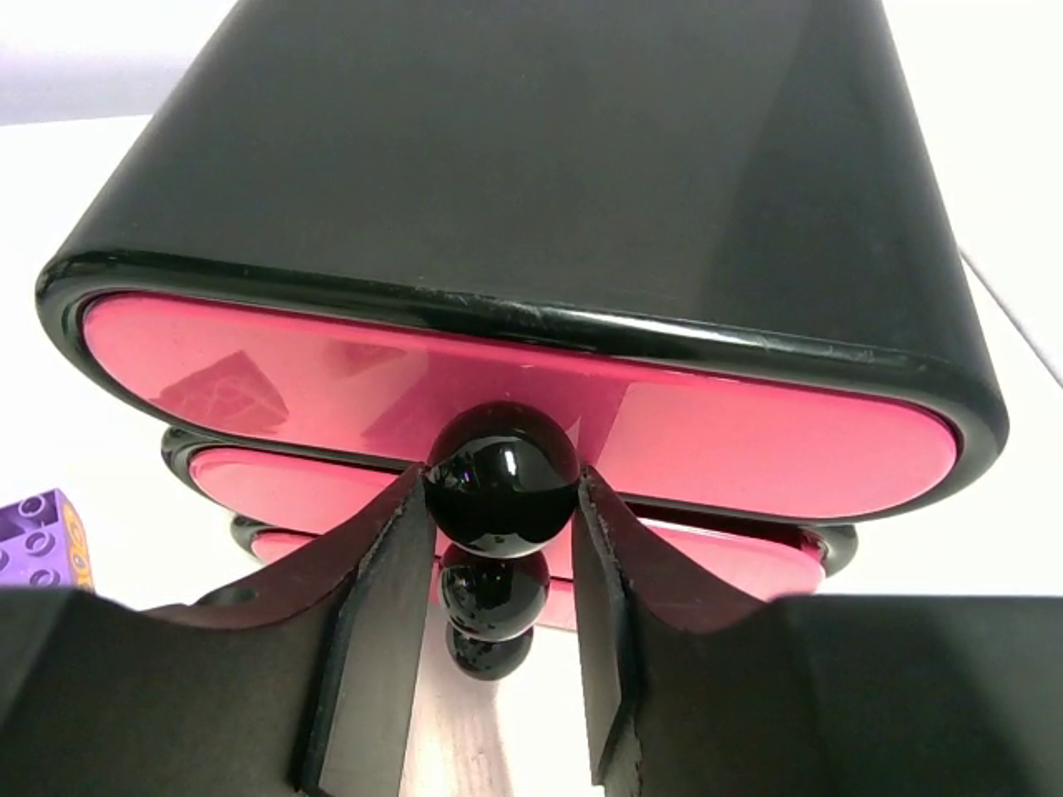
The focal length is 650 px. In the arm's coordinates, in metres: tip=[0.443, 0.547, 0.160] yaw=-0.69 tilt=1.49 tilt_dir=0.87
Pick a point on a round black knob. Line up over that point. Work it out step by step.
Round black knob: at (504, 464)
Where the gripper would land: (504, 480)
Error right in the image ≈ -0.002 m
Error up in the image ≈ -0.012 m (measured in the arm's xy plane; from this camera angle, the point appears above the landing spot)
Image right, in the arm's axes = (cos(yaw), sin(yaw)) = (cos(-0.69), sin(-0.69)) = (0.771, -0.637)
Image up, in the arm's axes = (-sin(yaw), cos(yaw)) = (0.637, 0.771)
Move = error right · image right + error up · image up = -0.002 · (0.771, -0.637) + (-0.012) · (0.637, 0.771) = (-0.009, -0.008) m
Target = tip + move = (0.443, 0.547) + (-0.009, -0.008) = (0.434, 0.539) m
Distance to move = √((-0.009)² + (-0.008)²) = 0.012 m
Lined up to begin with (within 0.02 m)? 0.012 < 0.02, so yes
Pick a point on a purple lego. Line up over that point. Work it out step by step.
Purple lego: at (42, 532)
Where the gripper would land: (504, 480)
Error right in the image ≈ -0.171 m
Error up in the image ≈ 0.027 m (measured in the arm's xy plane; from this camera angle, the point appears below the landing spot)
Image right, in the arm's axes = (cos(yaw), sin(yaw)) = (cos(-0.69), sin(-0.69)) = (0.771, -0.637)
Image up, in the arm's axes = (-sin(yaw), cos(yaw)) = (0.637, 0.771)
Move = error right · image right + error up · image up = -0.171 · (0.771, -0.637) + 0.027 · (0.637, 0.771) = (-0.115, 0.130) m
Target = tip + move = (0.443, 0.547) + (-0.115, 0.130) = (0.328, 0.677) m
Distance to move = √((-0.115)² + 0.130²) = 0.174 m
Lined up to begin with (within 0.02 m)? 0.174 ≥ 0.02, so no
